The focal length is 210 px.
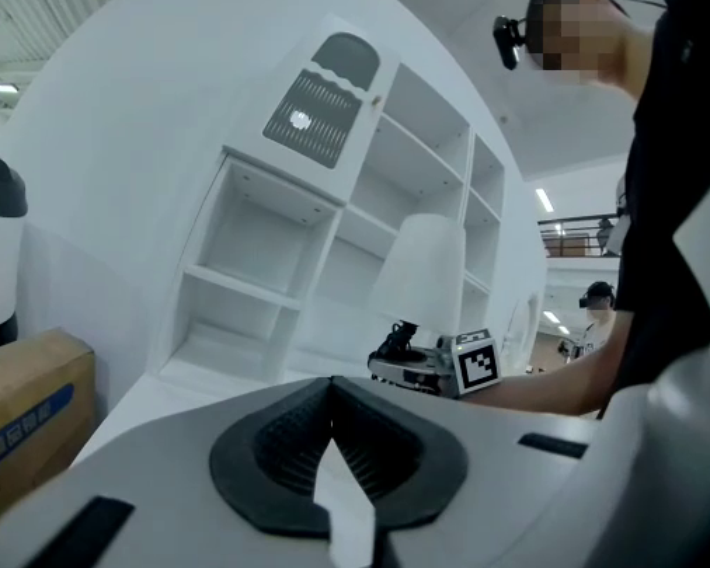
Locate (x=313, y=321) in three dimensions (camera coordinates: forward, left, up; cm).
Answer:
(72.3, 14.4, -13.3)

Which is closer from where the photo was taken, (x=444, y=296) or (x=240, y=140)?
(x=444, y=296)

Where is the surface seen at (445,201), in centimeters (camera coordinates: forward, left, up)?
(74.6, -34.4, 30.9)

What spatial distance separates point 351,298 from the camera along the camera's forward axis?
30.88 inches

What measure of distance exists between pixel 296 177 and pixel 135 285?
0.558m

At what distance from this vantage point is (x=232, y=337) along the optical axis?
0.590m

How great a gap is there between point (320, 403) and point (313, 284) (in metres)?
0.386

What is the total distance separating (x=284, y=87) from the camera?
0.374 meters

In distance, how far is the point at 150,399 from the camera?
0.252 m

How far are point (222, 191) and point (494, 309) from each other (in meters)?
1.587

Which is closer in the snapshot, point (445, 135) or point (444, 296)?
point (444, 296)

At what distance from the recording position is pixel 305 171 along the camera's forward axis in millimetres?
419

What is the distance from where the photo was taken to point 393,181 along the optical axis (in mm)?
812

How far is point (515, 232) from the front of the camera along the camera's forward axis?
4.591 feet

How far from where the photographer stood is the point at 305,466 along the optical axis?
0.080 meters

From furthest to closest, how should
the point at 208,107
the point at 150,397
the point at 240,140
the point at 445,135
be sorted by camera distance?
the point at 445,135 > the point at 208,107 > the point at 240,140 > the point at 150,397

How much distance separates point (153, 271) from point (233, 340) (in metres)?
0.321

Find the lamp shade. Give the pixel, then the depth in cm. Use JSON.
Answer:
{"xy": [424, 268], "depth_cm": 31.1}
